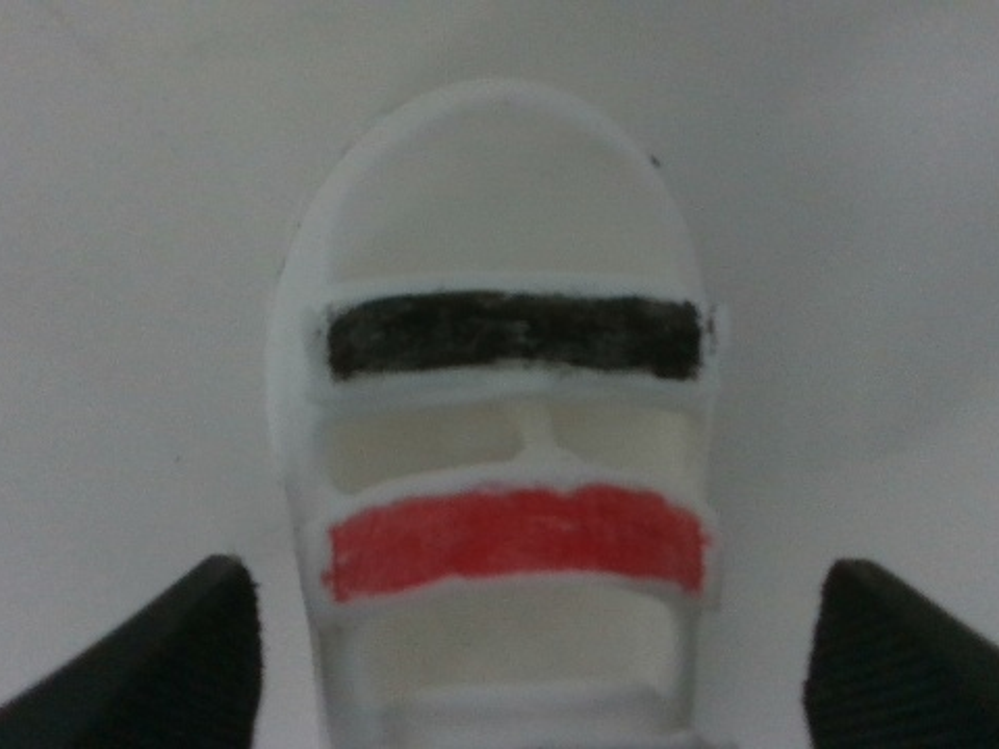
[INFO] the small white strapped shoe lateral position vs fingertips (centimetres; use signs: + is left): 0.5
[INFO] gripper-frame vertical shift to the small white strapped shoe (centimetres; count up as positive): 3.0
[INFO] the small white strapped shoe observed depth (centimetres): 10.5
